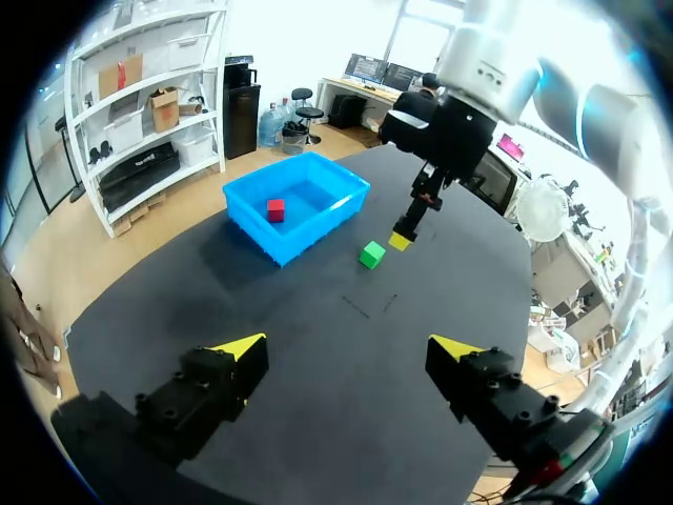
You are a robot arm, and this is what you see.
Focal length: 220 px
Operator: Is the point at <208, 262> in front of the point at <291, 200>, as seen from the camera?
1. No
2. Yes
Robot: 2
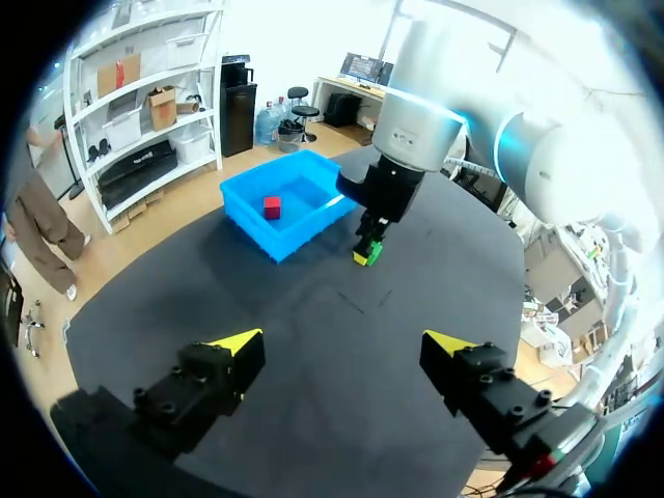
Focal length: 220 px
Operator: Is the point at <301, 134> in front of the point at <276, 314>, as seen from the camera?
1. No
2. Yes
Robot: 1
